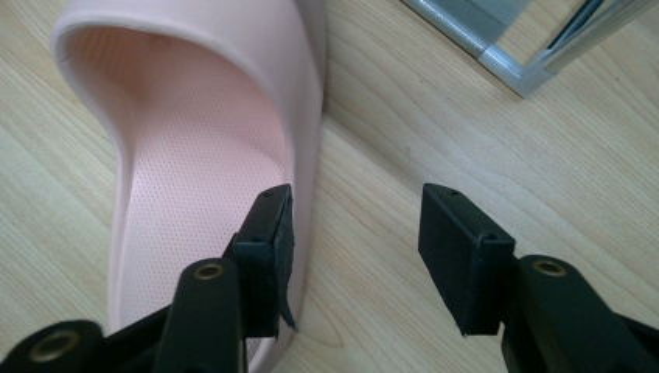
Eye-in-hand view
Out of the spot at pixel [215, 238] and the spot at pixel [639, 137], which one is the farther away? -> Looks like the spot at pixel [639, 137].
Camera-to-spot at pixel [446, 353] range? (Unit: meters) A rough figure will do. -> 0.17 m from the camera.
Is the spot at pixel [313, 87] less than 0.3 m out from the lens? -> Yes.
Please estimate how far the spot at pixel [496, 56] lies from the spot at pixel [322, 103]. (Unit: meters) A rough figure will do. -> About 0.10 m, straight-line.
